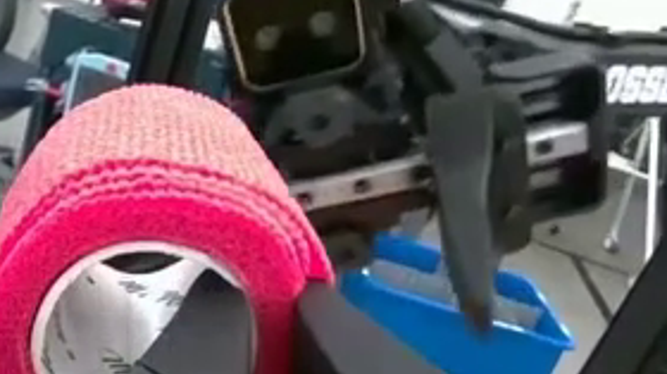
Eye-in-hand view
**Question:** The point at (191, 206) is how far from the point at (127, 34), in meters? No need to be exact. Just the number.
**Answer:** 2.33

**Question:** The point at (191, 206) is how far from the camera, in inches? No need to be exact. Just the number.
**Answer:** 4

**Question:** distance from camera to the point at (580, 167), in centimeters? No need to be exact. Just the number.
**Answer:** 28

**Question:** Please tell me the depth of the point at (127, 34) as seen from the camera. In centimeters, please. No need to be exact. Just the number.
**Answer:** 228

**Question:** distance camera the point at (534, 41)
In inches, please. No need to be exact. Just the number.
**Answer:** 11

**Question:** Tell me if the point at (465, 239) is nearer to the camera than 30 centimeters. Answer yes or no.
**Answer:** yes

